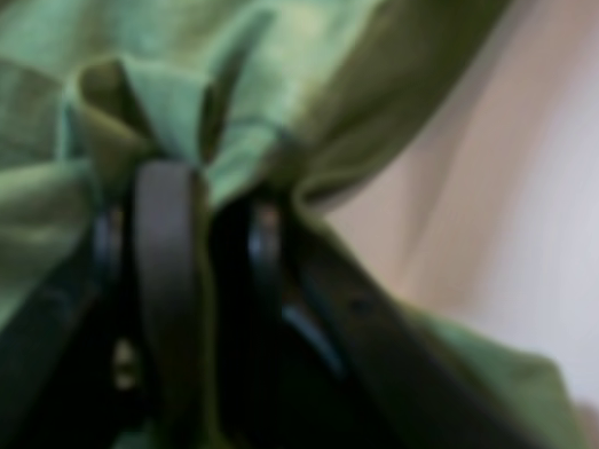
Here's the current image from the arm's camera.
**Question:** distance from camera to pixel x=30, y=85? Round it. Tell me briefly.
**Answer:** Estimated at 11 centimeters.

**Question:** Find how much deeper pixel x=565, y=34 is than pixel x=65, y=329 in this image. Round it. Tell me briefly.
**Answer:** Something like 4 centimeters.

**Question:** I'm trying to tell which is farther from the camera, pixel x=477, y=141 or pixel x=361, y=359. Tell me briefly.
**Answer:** Pixel x=477, y=141.

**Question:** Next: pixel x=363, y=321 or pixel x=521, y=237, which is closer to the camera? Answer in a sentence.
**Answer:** It's pixel x=363, y=321.

